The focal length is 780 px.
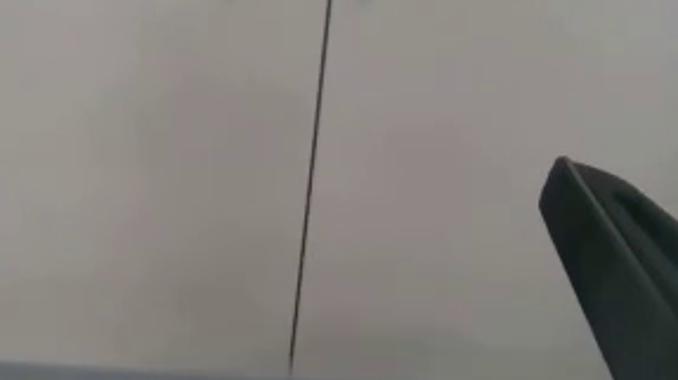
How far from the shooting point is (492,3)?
0.512 meters

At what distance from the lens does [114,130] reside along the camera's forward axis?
55.1 cm

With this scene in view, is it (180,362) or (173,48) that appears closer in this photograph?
(173,48)

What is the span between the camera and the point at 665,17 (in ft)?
1.738

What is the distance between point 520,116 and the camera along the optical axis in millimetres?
573

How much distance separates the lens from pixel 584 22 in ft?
1.729

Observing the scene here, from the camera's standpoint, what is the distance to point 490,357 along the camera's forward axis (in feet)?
2.504

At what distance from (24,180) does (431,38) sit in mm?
320

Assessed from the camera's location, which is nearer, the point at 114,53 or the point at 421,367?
the point at 114,53

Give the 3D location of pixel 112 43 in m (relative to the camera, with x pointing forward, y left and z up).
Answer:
(0.505, 0.153, 0.099)

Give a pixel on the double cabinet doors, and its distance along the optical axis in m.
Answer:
[327,71], 0.535 m

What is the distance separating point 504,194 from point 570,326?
186mm

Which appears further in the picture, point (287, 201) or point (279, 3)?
point (287, 201)

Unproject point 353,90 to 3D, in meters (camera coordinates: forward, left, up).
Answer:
(0.547, -0.007, 0.068)

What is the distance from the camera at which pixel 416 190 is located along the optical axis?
0.612 meters

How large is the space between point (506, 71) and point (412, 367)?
33.6 cm

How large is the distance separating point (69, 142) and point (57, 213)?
0.076 meters

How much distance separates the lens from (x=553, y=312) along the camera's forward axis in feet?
2.367
